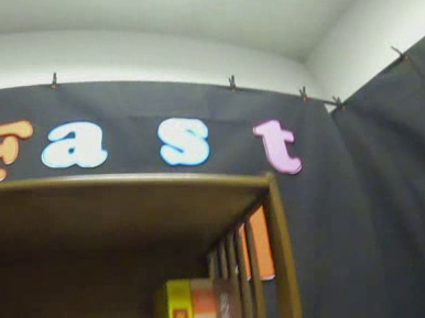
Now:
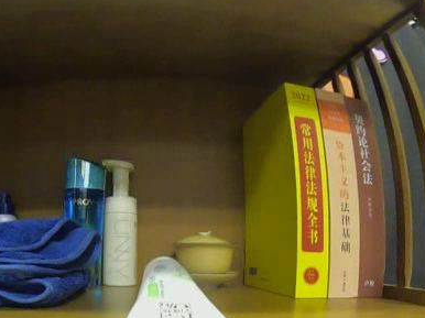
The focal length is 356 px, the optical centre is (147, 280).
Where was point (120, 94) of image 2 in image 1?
[60, 272]
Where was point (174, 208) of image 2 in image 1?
out of view
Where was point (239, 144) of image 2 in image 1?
[149, 312]
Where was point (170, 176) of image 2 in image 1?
out of view
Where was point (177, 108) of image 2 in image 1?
[102, 283]
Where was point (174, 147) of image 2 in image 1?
[100, 317]
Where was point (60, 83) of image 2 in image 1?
[15, 261]
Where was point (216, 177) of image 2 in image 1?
out of view
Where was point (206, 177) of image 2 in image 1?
out of view
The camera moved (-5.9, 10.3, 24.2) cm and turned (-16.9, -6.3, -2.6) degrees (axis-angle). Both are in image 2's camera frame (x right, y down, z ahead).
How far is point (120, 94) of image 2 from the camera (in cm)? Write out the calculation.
Match in image 1: (60, 272)
Lens distortion: too large to triangulate
Estimated depth ≈ 52.1 cm
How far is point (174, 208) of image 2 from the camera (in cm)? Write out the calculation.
Match in image 1: out of view, so can't triangulate
Estimated depth ≈ 54.0 cm
